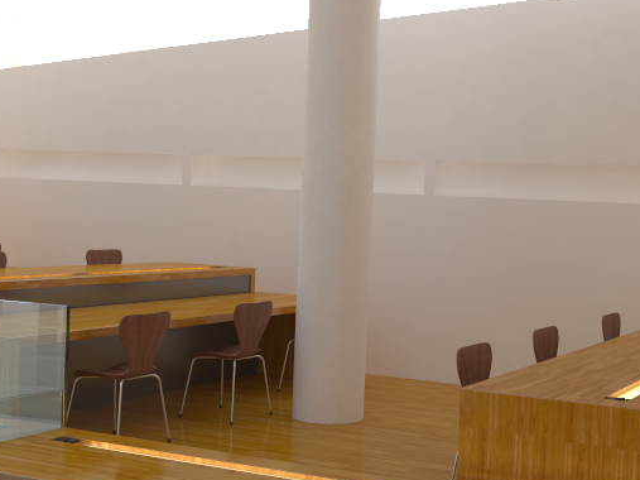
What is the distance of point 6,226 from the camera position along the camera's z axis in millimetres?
10370

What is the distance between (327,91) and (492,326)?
2.44 meters

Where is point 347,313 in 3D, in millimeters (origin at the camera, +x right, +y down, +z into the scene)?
(165, 432, 6558)

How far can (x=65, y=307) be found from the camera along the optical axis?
516 cm

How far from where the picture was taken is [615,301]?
756 centimetres

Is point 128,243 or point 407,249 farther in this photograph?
point 128,243

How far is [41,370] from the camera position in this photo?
5.22 metres

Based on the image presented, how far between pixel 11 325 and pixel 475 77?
13.4ft

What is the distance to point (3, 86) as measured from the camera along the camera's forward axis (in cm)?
1038

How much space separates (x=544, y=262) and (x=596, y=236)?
16.5 inches

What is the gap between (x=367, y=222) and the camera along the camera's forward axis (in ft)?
21.8

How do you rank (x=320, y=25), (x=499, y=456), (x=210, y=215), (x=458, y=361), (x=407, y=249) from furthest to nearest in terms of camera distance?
1. (x=210, y=215)
2. (x=407, y=249)
3. (x=320, y=25)
4. (x=458, y=361)
5. (x=499, y=456)

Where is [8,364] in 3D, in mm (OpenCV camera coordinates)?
(-1415, 570, 5305)

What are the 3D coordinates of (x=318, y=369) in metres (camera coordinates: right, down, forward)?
(0.00, 0.76, 6.56)

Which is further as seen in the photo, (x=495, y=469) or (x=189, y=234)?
(x=189, y=234)

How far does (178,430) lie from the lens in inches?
247

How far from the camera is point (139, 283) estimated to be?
7.30 m

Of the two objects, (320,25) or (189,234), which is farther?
(189,234)

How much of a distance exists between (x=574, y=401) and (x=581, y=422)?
0.08 metres

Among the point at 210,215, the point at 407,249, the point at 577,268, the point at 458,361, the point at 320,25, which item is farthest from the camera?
the point at 210,215

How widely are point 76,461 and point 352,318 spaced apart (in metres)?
2.40

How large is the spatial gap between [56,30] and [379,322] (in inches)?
161

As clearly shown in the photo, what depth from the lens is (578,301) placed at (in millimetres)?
7697
